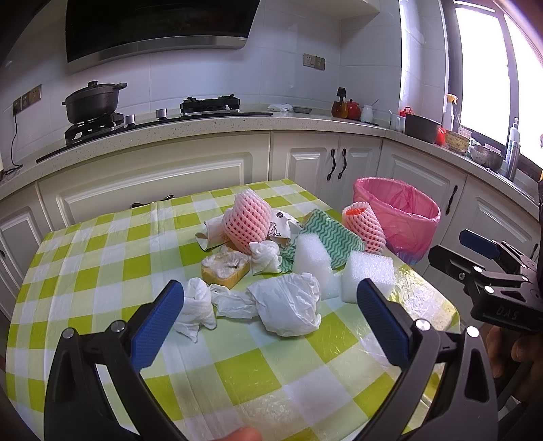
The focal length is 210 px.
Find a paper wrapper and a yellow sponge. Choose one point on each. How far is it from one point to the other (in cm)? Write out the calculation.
Paper wrapper: at (281, 229), depth ≈ 35.4 cm
Yellow sponge: at (225, 268), depth ≈ 28.8 cm
Gap in the image plane ≈ 9.8 cm
Depth gap = 35.4 − 28.8 = 6.6 cm
Total distance = √(gap in the image plane² + depth gap²) = √(9.8² + 6.6²) = 11.8 cm
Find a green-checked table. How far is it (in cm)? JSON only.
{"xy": [101, 257], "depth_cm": 31.1}
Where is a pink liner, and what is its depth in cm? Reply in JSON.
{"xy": [397, 217], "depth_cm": 36.2}
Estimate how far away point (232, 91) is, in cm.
95.1
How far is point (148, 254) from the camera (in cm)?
33.7
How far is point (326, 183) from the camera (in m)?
0.814
